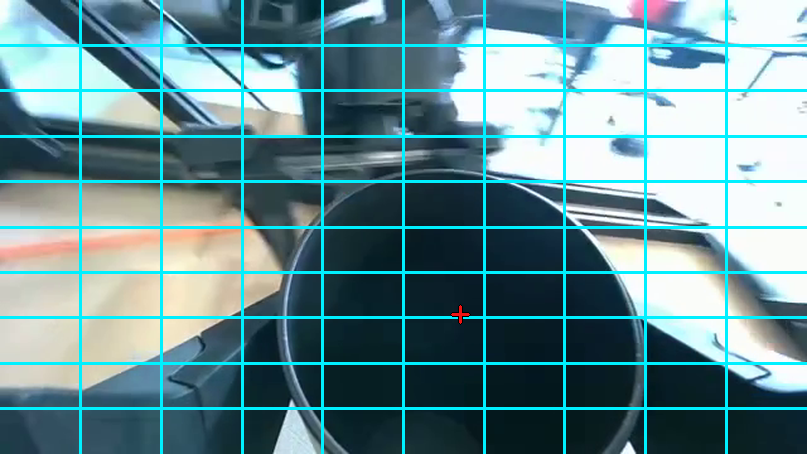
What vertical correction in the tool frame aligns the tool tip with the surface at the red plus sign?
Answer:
down: 1.5 cm
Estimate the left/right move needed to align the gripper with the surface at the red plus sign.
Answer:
right: 0.5 cm
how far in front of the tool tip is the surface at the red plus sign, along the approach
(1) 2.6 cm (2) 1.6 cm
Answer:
(2)
